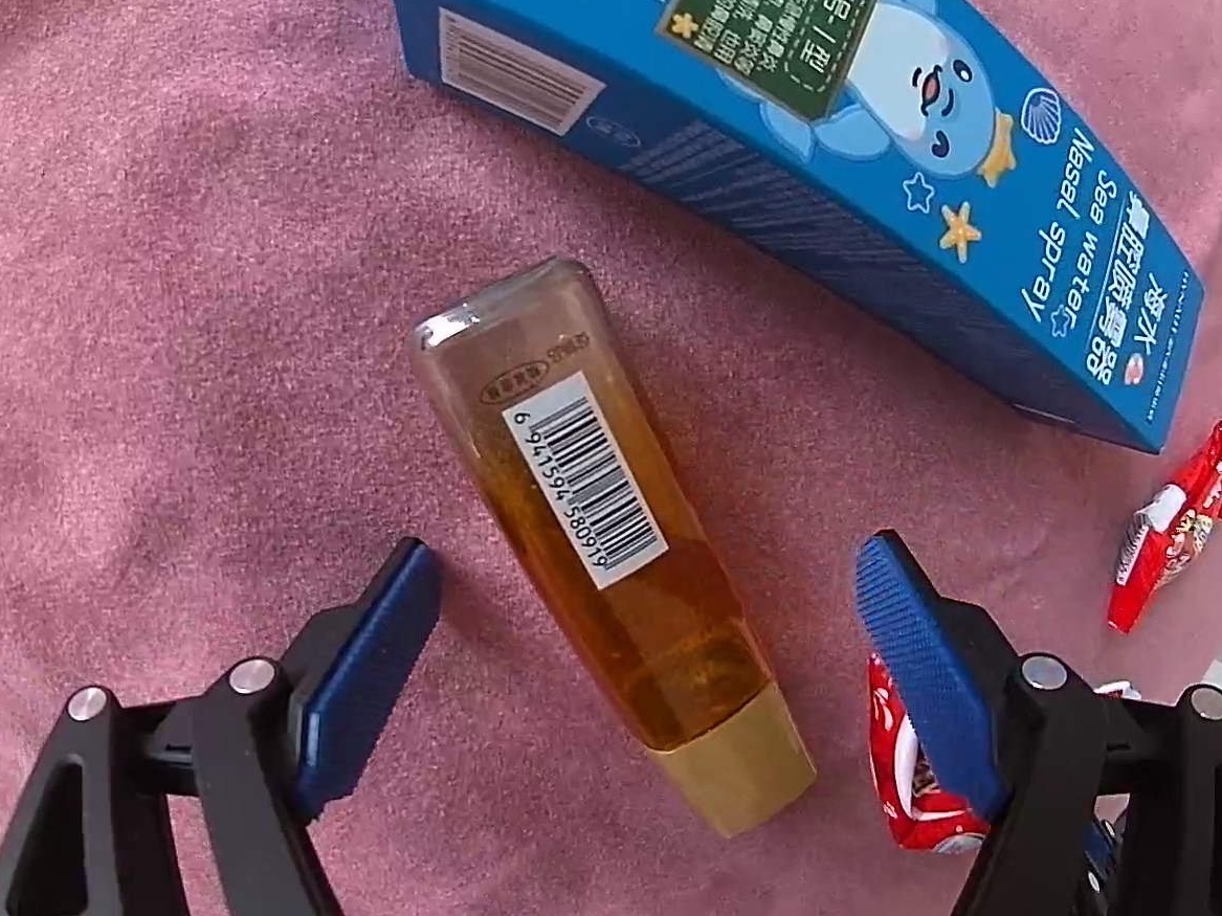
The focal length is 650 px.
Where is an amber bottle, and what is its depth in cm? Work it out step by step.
Location: (616, 535)
Edge pixels: (539, 594), (698, 521)
Apparent size = √((698 − 539)² + (594 − 521)²) = 175 px
True size ≈ 2.7 cm
Depth = focal length × true size / apparent size = 650 × 2.7 / 175 = 10.0 cm
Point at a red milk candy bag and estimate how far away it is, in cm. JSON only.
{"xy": [1171, 527], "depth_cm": 16.3}
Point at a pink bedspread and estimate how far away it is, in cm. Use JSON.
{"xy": [123, 200], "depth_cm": 8.4}
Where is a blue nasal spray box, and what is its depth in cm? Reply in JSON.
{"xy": [805, 95], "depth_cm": 7.5}
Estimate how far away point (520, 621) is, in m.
0.118
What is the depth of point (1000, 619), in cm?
16.2
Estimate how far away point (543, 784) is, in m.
0.123
